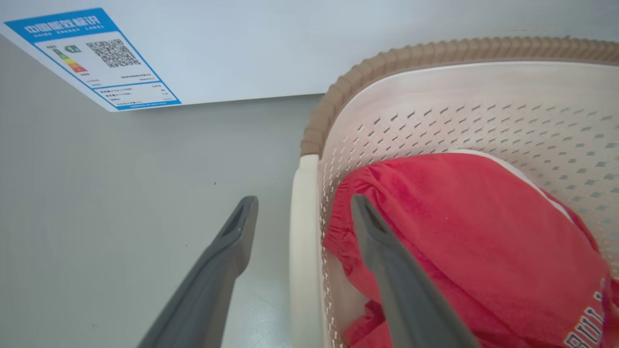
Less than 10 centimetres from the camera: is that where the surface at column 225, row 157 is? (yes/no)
no
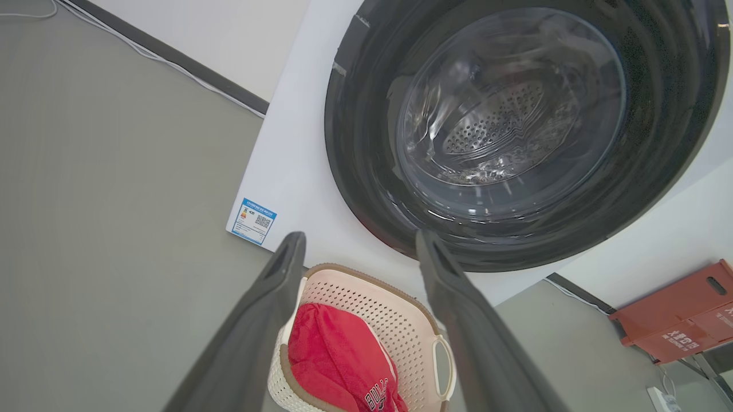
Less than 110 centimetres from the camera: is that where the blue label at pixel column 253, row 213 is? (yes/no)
yes
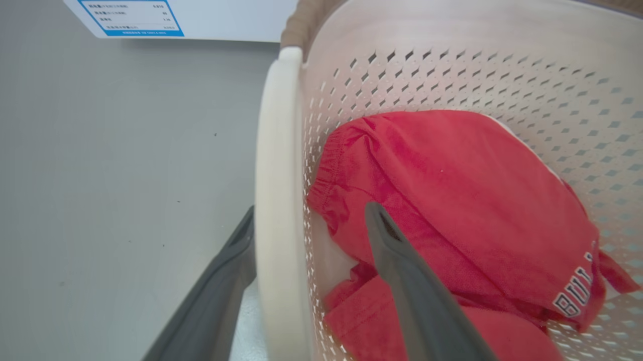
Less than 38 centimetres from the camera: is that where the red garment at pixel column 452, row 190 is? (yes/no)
yes
